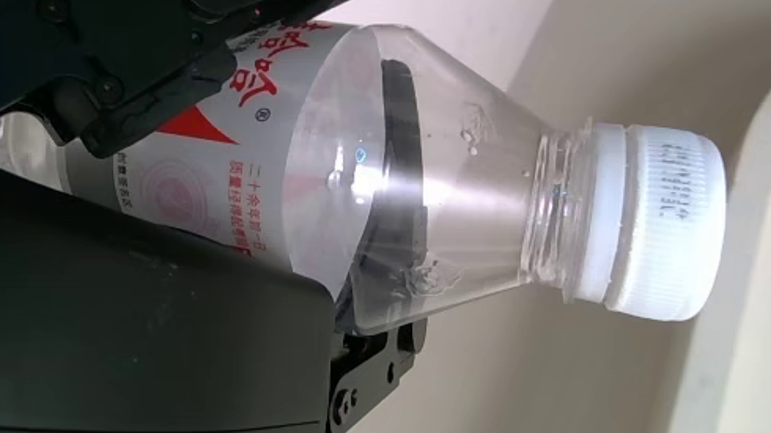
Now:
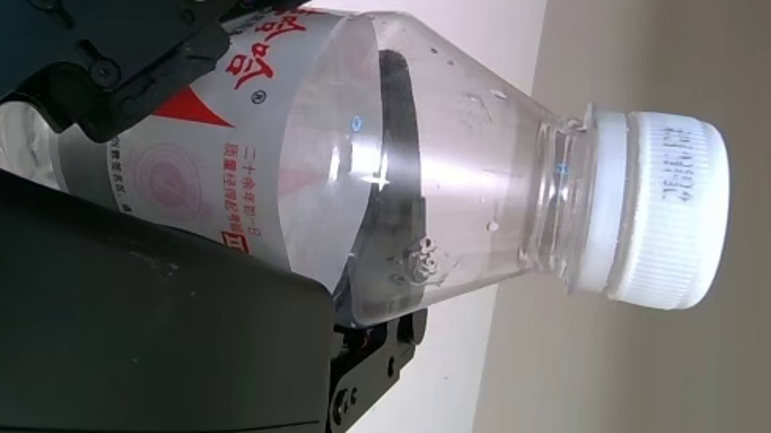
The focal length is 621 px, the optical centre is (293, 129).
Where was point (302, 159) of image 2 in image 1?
moved
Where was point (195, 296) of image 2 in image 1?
on the gripper
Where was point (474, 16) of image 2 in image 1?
hidden
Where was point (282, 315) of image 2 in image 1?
on the gripper
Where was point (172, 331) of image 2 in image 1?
on the gripper
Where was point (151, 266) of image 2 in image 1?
on the gripper
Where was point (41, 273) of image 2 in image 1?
on the gripper
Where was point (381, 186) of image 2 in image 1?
moved
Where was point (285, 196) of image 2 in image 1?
moved
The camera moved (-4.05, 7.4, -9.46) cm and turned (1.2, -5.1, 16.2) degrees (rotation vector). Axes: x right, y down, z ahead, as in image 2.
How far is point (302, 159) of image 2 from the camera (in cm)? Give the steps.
Match in image 1: it moved, so can't triangulate
Depth ≈ 9.8 cm
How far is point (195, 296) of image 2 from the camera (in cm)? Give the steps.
Match in image 1: it moves with the camera, so can't triangulate
Depth ≈ 7.2 cm
